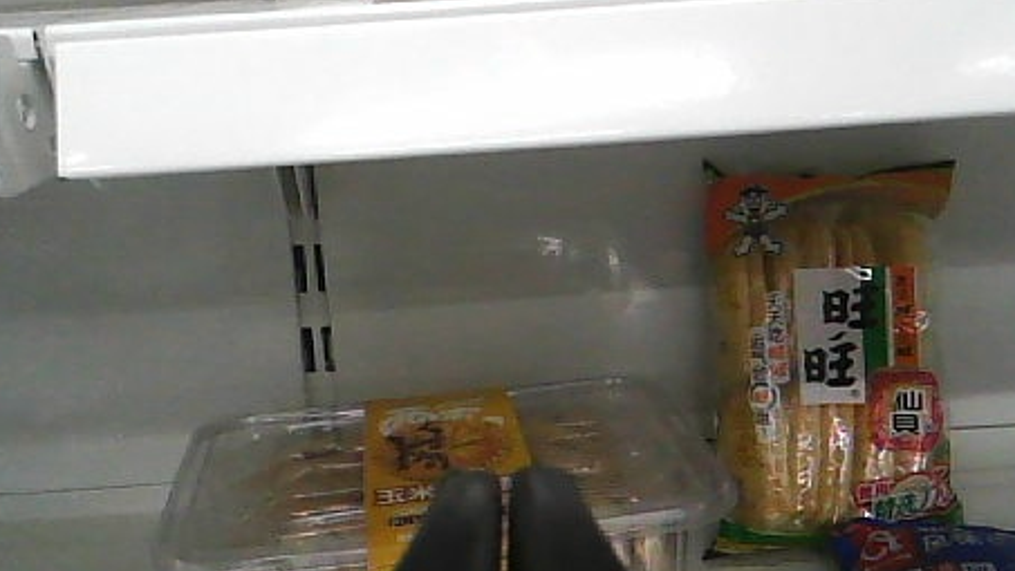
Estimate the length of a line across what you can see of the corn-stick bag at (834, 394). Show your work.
True size: about 18.1 cm
Edges: (828, 178), (838, 523)
Size in the image = sqrt((838 - 828)^2 + (523 - 178)^2) = 345 px
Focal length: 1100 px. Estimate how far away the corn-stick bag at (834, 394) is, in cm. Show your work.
Distance from the camera = focal length * true size / size in the image = 1100 * 18.1 / 345 = 57.7 cm
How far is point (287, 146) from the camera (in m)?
0.220
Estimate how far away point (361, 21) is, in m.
0.221
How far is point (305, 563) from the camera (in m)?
0.443
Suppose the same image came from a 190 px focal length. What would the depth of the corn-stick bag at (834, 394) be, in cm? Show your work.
Distance from the camera = focal length * true size / size in the image = 190 * 18.1 / 345 = 10.0 cm
